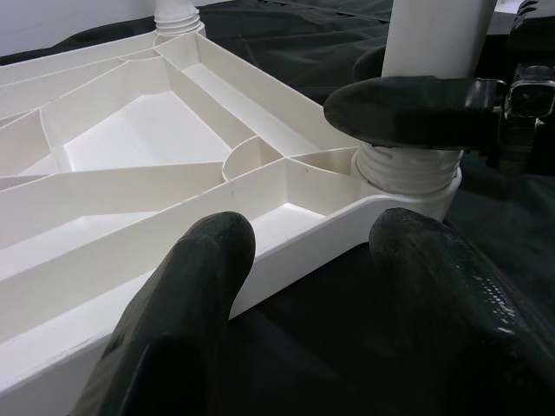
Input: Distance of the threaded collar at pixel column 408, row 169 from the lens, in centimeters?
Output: 15.0 centimeters
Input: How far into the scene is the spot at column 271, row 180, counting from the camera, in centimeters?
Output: 18.2 centimeters
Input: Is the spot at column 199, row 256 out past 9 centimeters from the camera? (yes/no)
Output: No
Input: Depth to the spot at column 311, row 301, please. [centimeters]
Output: 16.7 centimeters
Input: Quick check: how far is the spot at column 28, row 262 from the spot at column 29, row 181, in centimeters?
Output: 4.3 centimeters
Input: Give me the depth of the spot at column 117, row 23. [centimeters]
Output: 49.3 centimeters
